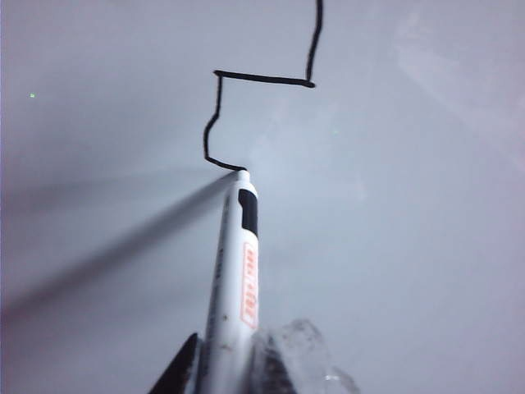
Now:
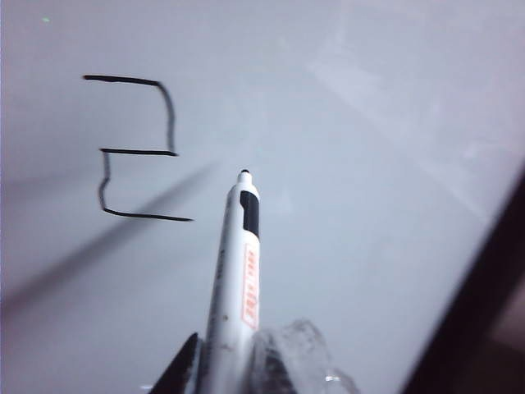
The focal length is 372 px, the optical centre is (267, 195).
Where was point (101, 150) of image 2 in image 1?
[215, 73]
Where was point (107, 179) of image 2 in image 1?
[216, 116]
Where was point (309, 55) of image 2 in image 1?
out of view
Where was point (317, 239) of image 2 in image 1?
[479, 219]
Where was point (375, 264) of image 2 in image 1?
out of view
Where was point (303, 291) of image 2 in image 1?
[440, 287]
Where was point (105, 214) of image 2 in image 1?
[208, 165]
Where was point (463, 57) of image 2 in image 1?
out of view
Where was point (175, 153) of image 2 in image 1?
[312, 83]
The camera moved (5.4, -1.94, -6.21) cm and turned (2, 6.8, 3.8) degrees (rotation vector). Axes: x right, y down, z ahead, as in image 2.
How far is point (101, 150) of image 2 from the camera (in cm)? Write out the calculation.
Same point in image 1: (215, 73)
Lens distortion: small
Without the rotation = (215, 73) rotated by (-2, -6.8, -3.8) degrees = (162, 90)
Disparity in x = 162 − 101 = 61 px
Pixels from centre = 162 − 267 = -105 px
Depth = (focal length × move right − pixels from centre × move ahead) / disparity = (372 × 5.4 − (-105) × (-6.21)) / 61 = (2008.8 − 652.05) / 61 = 1356.75 / 61 = 22.2 cm
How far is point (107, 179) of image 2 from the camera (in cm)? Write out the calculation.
Same point in image 1: (216, 116)
Lens distortion: small
Without the rotation = (216, 116) rotated by (-2, -6.8, -3.8) degrees = (166, 133)
Disparity in x = 166 − 107 = 59 px
Pixels from centre = 166 − 267 = -101 px
Depth = (focal length × move right − pixels from centre × move ahead) / disparity = (372 × 5.4 − (-101) × (-6.21)) / 59 = (2008.8 − 627.21) / 59 = 1381.59 / 59 = 23.4 cm
